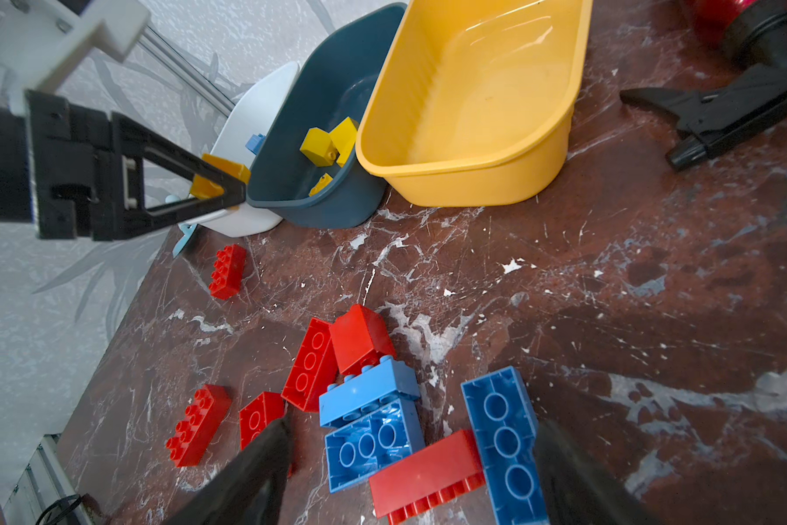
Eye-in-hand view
> If you use the yellow lego @ 319,148 as a reference, is the yellow tub @ 468,119 on the left or the right in the photo?
right
> In the camera's frame, what displacement brings the long blue brick @ 380,438 to where the yellow tub @ 468,119 is? Give left/right, up/down and forward/back. Report lengths in inches. Roughly is fine.
3 inches right, 9 inches up and 4 inches forward
> Seen from the camera, does the long blue brick @ 380,438 appear closer or farther than the yellow lego @ 319,148?
closer
> Should the gripper move up or down in the image if it needs to get away from the yellow lego @ 319,148?
down
